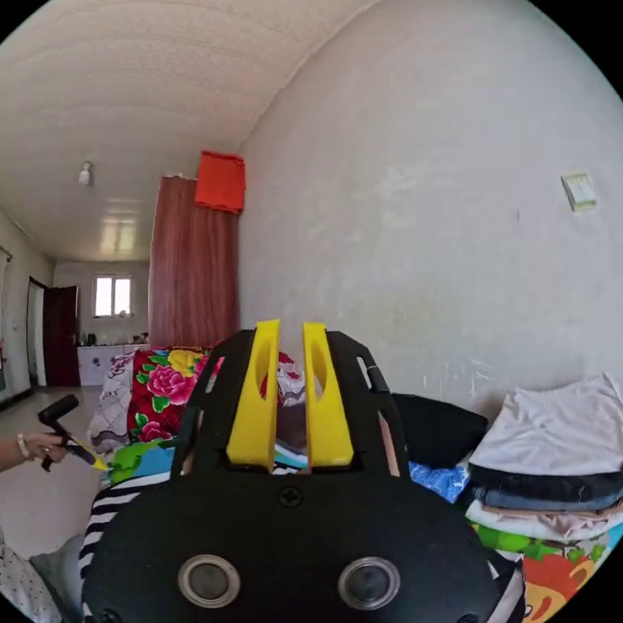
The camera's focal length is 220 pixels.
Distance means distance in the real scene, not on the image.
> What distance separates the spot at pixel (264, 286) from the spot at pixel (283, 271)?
0.31 m
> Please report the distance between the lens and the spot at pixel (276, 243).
1.75 m
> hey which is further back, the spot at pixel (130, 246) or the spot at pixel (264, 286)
the spot at pixel (130, 246)
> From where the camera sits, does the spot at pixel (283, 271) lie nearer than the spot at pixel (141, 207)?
yep
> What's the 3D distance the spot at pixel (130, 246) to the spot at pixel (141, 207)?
1.77 m
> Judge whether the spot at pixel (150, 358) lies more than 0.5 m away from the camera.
yep
